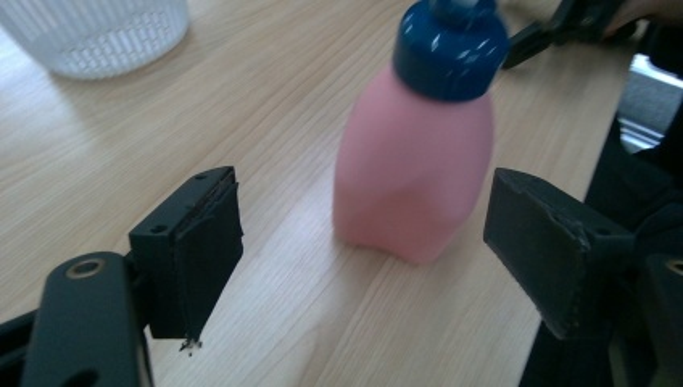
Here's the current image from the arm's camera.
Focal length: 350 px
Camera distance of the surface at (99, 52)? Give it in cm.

The camera is 25.3 cm from the surface at (99, 52).

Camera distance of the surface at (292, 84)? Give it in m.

Close to 0.284 m.

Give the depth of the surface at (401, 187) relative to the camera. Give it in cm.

Around 14.7 cm.

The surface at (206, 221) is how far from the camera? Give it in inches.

Roughly 3.3 in.

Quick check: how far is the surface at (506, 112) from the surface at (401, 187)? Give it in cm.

18.1 cm or so.

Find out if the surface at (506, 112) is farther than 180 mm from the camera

Yep

